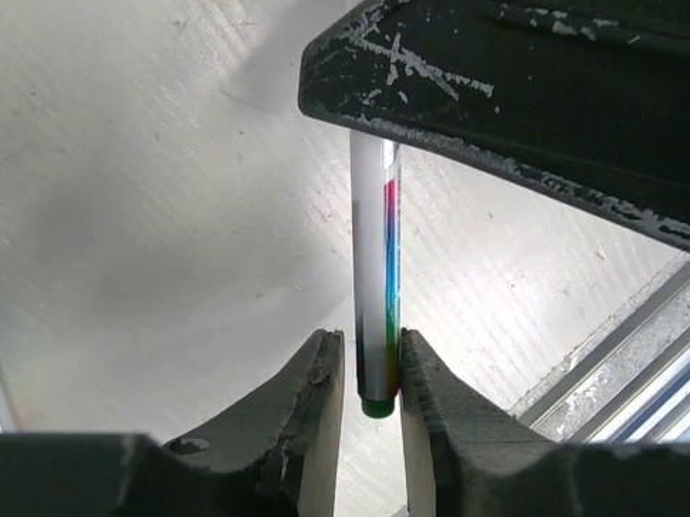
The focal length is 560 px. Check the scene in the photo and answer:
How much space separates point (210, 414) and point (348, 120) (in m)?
0.112

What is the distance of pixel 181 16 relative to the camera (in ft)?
0.456

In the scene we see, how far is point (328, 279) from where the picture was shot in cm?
17.1

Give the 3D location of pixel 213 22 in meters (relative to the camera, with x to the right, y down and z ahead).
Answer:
(-0.033, -0.059, 0.141)

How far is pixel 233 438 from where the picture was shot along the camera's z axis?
0.076 m

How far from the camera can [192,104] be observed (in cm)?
14.5

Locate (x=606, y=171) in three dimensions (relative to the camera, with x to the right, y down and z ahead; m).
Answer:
(0.039, -0.013, 0.081)

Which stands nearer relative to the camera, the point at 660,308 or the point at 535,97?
the point at 535,97

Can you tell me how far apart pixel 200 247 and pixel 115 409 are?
0.055 meters

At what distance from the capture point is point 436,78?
0.090 m

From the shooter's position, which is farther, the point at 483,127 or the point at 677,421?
the point at 677,421

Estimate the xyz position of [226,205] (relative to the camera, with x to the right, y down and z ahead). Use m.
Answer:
(-0.032, -0.015, 0.155)

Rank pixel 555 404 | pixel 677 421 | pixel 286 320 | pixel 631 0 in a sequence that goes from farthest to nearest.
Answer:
1. pixel 677 421
2. pixel 555 404
3. pixel 286 320
4. pixel 631 0

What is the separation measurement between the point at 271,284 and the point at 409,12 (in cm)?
9.5

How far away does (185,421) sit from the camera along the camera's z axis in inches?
6.73

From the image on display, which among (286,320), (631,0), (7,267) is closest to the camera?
(631,0)

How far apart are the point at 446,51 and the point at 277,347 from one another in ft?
0.360

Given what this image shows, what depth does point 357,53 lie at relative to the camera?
0.313 feet

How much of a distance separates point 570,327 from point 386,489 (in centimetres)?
9.2

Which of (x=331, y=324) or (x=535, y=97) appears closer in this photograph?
(x=535, y=97)

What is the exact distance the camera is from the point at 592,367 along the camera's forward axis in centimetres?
22.0

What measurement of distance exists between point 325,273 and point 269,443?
0.322ft

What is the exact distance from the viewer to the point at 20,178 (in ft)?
0.456
